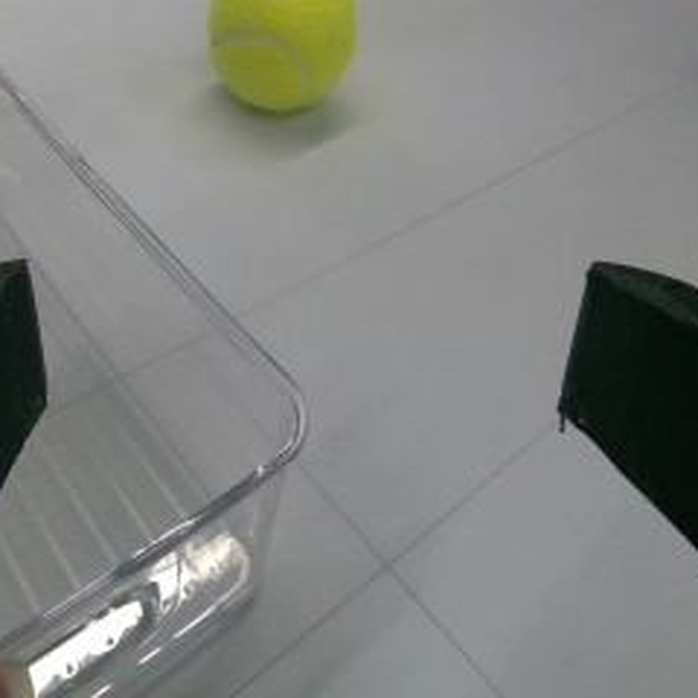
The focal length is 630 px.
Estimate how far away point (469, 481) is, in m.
0.181
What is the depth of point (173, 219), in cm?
24.3
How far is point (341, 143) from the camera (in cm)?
28.6
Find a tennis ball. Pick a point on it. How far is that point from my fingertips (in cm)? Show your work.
Where the fingertips would meet: at (292, 322), depth ≈ 10.8 cm
Tennis ball: at (280, 39), depth ≈ 25.5 cm
Forward = object depth - fingertip depth = 25.5 - 10.8 = 14.7 cm
Right of the fingertips ≈ 0.2 cm
Down from the fingertips ≈ -12.1 cm
Total distance = √(forward² + right² + down²) = √(14.7² + 0.2² + (-12.1)²) = 19.0 cm
